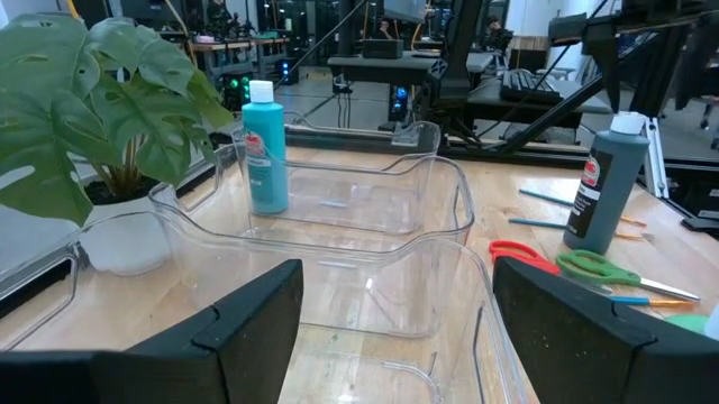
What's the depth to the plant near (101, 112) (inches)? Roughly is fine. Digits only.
9
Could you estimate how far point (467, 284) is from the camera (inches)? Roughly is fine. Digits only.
15
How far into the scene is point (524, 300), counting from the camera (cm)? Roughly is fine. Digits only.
9
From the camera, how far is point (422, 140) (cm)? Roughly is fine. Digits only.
73
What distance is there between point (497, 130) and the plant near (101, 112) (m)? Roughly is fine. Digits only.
0.99
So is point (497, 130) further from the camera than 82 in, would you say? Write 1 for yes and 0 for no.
0
